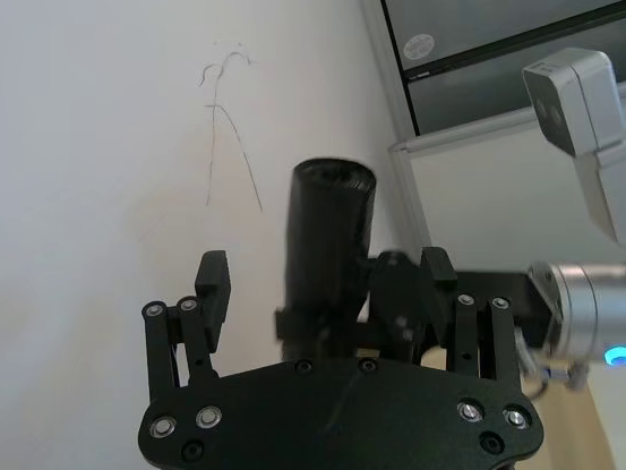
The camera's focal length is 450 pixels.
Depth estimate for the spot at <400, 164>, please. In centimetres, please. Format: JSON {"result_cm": 109.3}
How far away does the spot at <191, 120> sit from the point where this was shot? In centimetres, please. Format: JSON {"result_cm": 39.1}
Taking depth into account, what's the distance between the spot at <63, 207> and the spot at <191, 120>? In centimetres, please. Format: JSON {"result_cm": 16.2}
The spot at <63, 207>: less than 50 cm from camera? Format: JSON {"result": true}
